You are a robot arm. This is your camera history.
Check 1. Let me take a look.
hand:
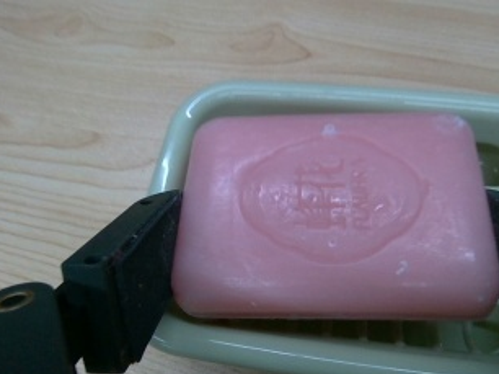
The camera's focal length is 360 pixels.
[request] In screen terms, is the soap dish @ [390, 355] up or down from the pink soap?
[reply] Down.
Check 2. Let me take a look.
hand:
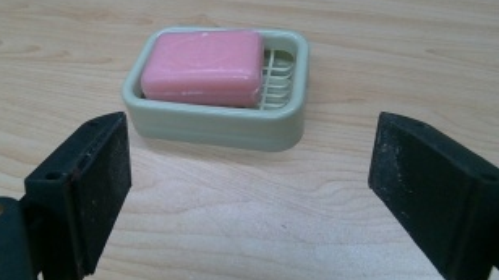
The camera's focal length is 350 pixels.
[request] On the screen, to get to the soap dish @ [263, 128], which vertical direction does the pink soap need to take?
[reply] Down.
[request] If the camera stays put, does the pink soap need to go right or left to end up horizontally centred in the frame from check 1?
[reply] Left.
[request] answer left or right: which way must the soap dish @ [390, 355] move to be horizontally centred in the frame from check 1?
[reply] Left.
